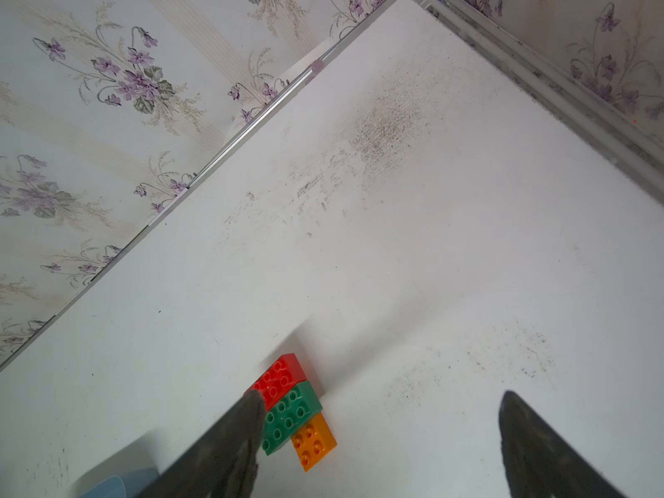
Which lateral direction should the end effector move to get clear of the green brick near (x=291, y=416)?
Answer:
Right.
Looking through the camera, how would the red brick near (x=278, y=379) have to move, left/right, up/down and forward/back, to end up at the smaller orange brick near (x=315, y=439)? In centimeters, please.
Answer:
Right: 4.1 centimetres / down: 5.1 centimetres / back: 1.1 centimetres.
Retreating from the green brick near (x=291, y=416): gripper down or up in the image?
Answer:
Up.
